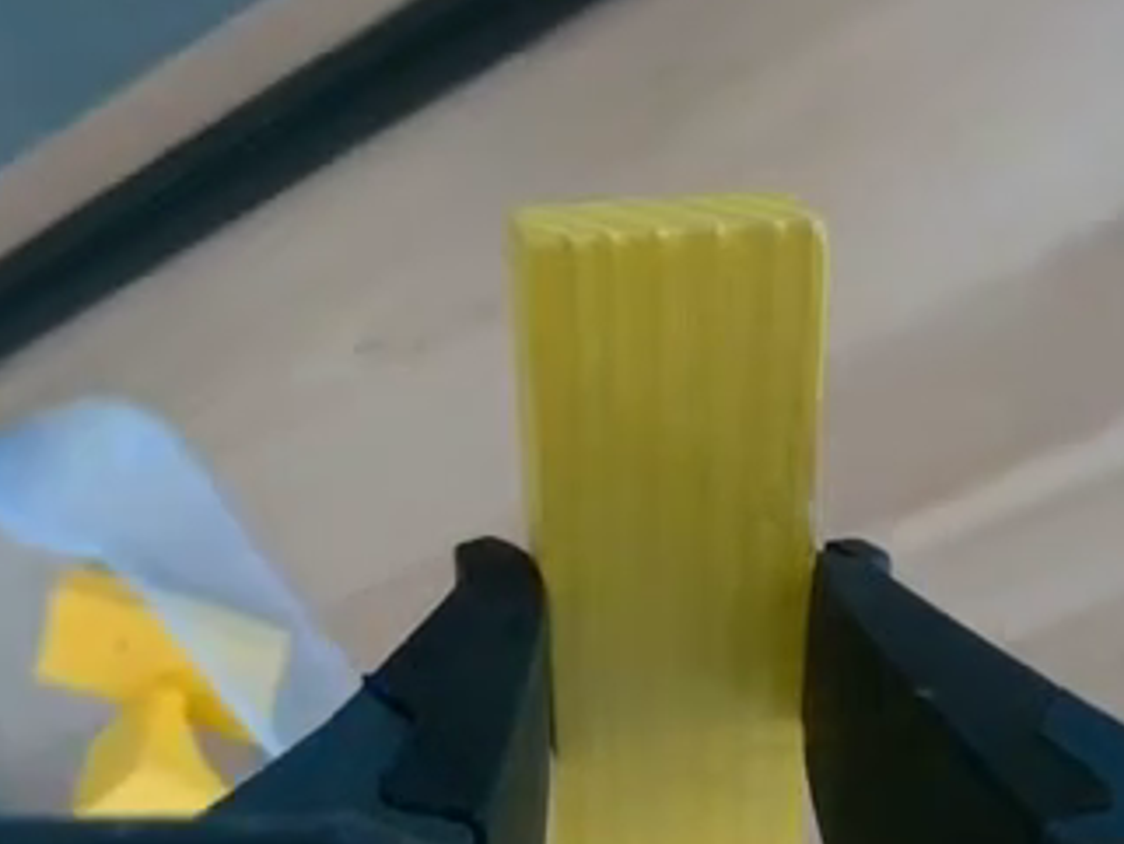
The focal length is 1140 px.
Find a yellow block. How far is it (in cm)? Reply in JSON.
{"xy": [670, 285], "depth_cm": 9.2}
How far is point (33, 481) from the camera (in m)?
0.266
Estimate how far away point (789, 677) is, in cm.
10.3
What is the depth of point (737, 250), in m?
0.092
